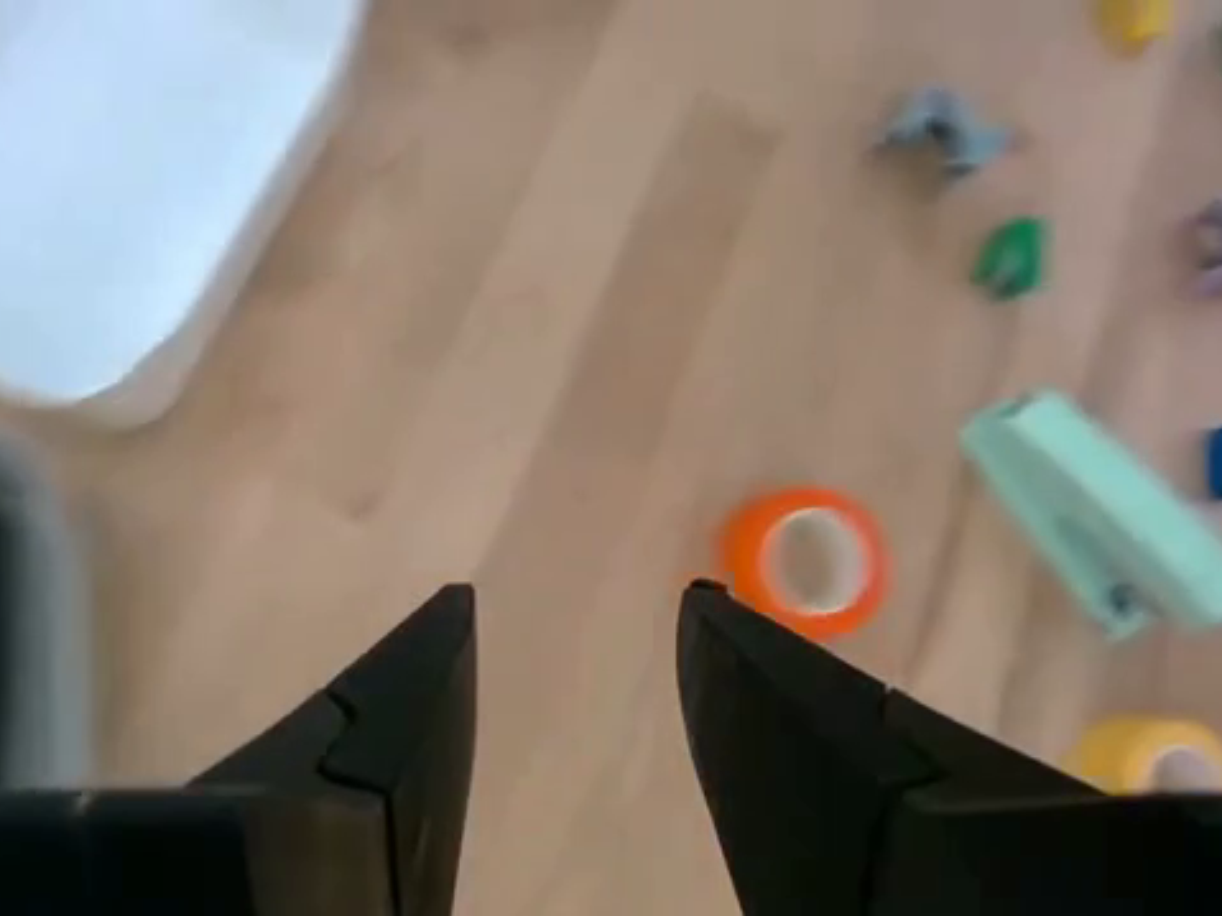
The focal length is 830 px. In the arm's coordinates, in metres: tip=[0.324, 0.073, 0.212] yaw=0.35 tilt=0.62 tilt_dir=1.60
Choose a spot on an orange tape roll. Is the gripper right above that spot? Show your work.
Orange tape roll: pixel (822, 613)
Spot straight below the gripper: (402, 649)
Offset right in the image ≈ 0.161 m
Offset up in the image ≈ 0.013 m
Image right, in the arm's axes = (cos(yaw), sin(yaw)) = (cos(0.35), sin(0.35)) = (0.939, 0.343)
Image up, in the arm's axes = (-sin(yaw), cos(yaw)) = (-0.343, 0.939)
Move = offset right · image right + offset up · image up = 0.161 · (0.939, 0.343) + 0.013 · (-0.343, 0.939) = (0.147, 0.067) m
Goal = tip + move = (0.324, 0.073) + (0.147, 0.067) = (0.471, 0.140) m
Length of the move = √(0.147² + 0.067²) = 0.162 m
Lined up (within 0.02 m)? 0.162 ≥ 0.02, so no
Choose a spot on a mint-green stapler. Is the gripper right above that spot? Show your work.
Mint-green stapler: pixel (1144, 562)
Spot straight below the gripper: (402, 649)
Offset right in the image ≈ 0.300 m
Offset up in the image ≈ 0.033 m
Image right, in the arm's axes = (cos(yaw), sin(yaw)) = (cos(0.35), sin(0.35)) = (0.939, 0.343)
Image up, in the arm's axes = (-sin(yaw), cos(yaw)) = (-0.343, 0.939)
Move = offset right · image right + offset up · image up = 0.300 · (0.939, 0.343) + 0.033 · (-0.343, 0.939) = (0.270, 0.134) m
Goal = tip + move = (0.324, 0.073) + (0.270, 0.134) = (0.594, 0.207) m
Length of the move = √(0.270² + 0.134²) = 0.301 m
Lined up (within 0.02 m)? 0.301 ≥ 0.02, so no
